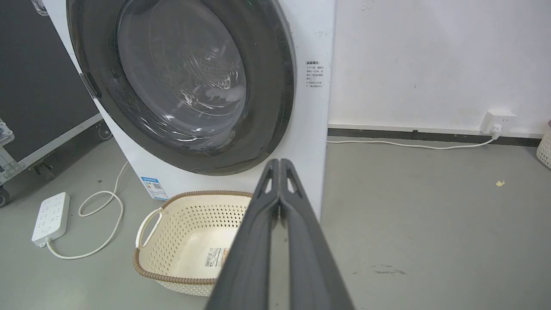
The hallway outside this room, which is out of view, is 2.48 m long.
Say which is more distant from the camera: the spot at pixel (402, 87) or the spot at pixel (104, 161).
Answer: The spot at pixel (104, 161).
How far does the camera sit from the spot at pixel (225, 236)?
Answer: 64.7 cm.
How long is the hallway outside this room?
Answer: The hallway is 2.48 m long.
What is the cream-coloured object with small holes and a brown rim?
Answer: It is a laundry basket.
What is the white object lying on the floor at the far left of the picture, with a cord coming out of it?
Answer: A power strip
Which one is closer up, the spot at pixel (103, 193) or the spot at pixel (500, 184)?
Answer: The spot at pixel (500, 184).
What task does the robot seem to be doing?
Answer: Possibly handling laundry
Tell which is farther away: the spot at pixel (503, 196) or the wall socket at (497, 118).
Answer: The wall socket at (497, 118).
